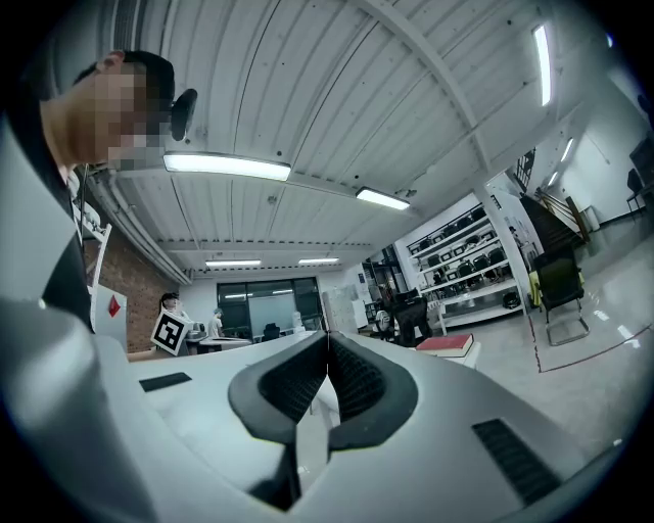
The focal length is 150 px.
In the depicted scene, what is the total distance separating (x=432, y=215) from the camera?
330.6cm

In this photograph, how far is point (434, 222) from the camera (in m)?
6.277

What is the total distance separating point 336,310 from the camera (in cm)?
518.1

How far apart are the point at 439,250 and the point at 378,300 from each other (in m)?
3.178

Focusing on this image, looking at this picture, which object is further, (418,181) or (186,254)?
(186,254)

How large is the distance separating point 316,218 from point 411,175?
1928 millimetres

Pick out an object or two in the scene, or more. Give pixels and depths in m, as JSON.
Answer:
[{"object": "red book", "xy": [446, 345], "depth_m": 0.595}]

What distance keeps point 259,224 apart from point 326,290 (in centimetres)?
331.0

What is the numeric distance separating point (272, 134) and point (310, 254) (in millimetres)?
3386

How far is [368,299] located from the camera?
570.0 cm

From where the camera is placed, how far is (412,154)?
189.6cm

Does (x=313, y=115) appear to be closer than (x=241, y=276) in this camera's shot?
Yes

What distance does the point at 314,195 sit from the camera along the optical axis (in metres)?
2.400

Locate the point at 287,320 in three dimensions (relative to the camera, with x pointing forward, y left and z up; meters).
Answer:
(4.979, 1.368, -2.180)

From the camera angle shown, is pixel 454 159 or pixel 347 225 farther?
pixel 347 225

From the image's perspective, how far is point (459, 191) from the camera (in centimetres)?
266.3

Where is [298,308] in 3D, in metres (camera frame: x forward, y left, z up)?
(5.188, 1.004, -1.832)

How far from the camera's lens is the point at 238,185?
1835 millimetres
